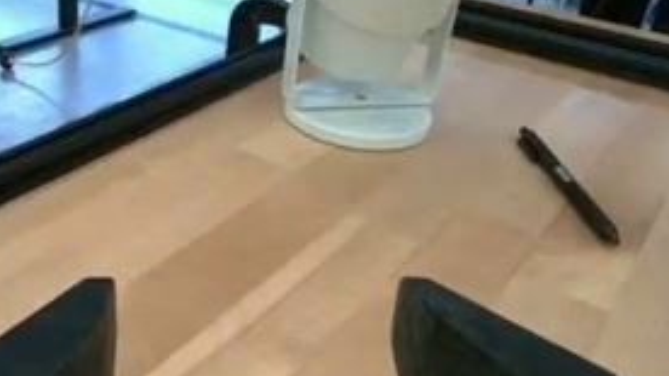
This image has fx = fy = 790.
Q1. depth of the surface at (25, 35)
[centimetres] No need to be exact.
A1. 297 centimetres

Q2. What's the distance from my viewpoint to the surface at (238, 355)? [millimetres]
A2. 338 millimetres

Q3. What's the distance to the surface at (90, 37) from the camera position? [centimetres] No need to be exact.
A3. 310 centimetres

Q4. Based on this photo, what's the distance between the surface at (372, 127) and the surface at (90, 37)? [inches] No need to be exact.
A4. 111 inches

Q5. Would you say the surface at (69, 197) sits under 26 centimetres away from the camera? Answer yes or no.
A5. no

